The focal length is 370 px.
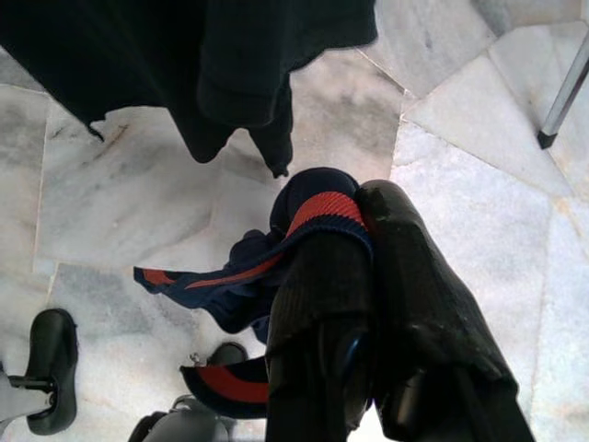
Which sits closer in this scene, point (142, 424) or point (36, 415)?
point (142, 424)

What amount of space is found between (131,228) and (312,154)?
1.167 ft

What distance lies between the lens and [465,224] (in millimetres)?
707

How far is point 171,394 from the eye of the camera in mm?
620

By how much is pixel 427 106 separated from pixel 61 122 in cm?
70.1

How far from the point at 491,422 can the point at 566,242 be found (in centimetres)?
81.0

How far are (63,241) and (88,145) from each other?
179 mm

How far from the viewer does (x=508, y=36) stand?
0.778 meters

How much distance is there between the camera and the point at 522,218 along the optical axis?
2.355 ft

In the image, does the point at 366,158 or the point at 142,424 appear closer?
the point at 142,424

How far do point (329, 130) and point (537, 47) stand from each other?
487 mm

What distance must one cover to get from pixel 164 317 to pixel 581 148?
2.843 feet

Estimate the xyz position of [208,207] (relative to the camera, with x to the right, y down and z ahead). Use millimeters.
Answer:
(-156, -19, 672)

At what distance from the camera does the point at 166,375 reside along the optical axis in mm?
624

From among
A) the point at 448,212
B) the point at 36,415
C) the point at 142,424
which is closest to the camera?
the point at 142,424

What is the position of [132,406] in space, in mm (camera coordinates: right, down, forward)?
(-270, 312, 615)

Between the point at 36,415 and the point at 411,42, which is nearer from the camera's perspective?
the point at 36,415

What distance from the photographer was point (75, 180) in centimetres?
67.2

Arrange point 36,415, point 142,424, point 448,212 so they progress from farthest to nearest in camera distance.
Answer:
point 448,212 → point 36,415 → point 142,424

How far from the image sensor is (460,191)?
715 millimetres

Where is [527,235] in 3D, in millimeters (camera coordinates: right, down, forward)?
(449, 33, 714)

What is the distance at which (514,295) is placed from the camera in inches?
27.50

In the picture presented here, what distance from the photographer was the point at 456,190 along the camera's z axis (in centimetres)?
71.5
